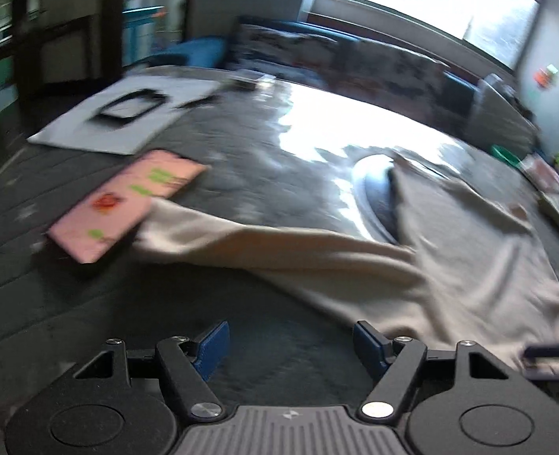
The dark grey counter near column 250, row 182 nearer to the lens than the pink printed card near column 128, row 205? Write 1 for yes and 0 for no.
0
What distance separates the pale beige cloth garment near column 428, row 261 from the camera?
The depth is 0.263m.
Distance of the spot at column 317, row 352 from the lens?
It's about 0.181m away.
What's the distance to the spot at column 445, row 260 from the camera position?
I'd estimate 0.268m.
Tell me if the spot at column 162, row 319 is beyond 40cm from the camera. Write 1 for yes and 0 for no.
0
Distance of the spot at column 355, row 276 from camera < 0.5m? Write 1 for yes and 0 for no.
1
